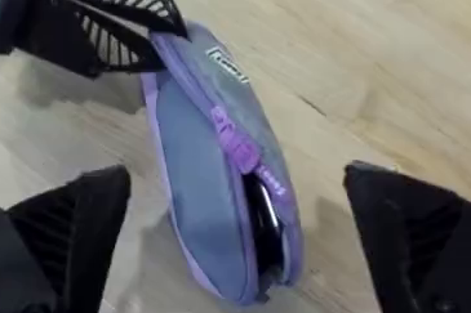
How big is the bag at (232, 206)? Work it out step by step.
Real size ≈ 18.3 cm
Opposite edges: (184, 38), (259, 301)
Apparent size = √((259 - 184)² + (301 - 38)²) = 273 px
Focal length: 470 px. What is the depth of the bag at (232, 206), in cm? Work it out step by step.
Distance from the camera = focal length · real size / apparent size = 470 · 18.3 / 273 = 31.5 cm
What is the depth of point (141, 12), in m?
0.309
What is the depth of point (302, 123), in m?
0.403
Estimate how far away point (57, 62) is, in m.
0.294
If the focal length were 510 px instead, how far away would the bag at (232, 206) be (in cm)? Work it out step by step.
Distance from the camera = focal length · real size / apparent size = 510 · 18.3 / 273 = 34.2 cm
